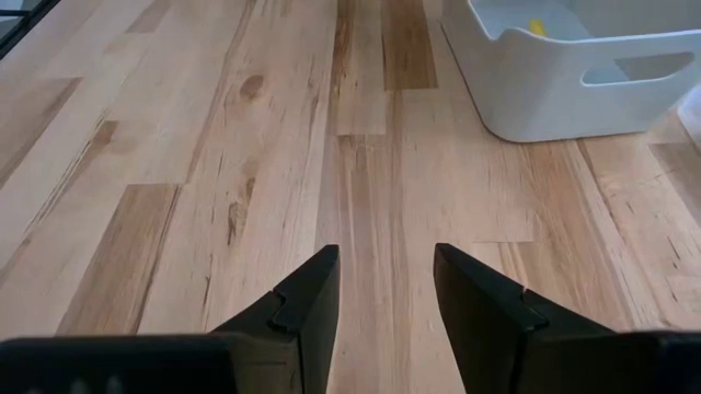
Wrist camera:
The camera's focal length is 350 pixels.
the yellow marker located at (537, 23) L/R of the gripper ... right
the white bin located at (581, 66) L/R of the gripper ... right
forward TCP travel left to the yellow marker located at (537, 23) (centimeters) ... 26
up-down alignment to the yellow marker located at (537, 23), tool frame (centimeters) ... 9 up
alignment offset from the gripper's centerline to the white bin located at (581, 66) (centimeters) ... 11 right and 6 up
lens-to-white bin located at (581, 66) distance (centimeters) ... 19
